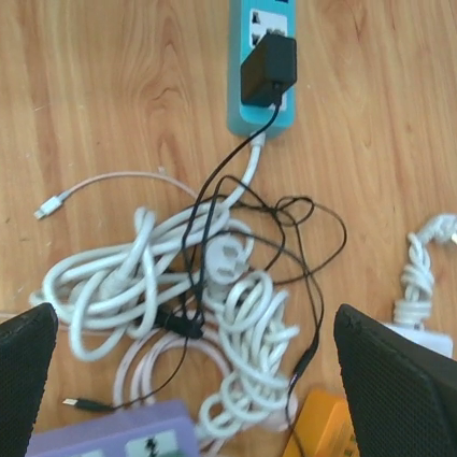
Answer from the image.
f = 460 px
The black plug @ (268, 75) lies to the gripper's right.
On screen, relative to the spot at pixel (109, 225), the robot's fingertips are lower.
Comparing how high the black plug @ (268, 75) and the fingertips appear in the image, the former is higher.
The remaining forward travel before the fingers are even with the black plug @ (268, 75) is 22.5 cm.
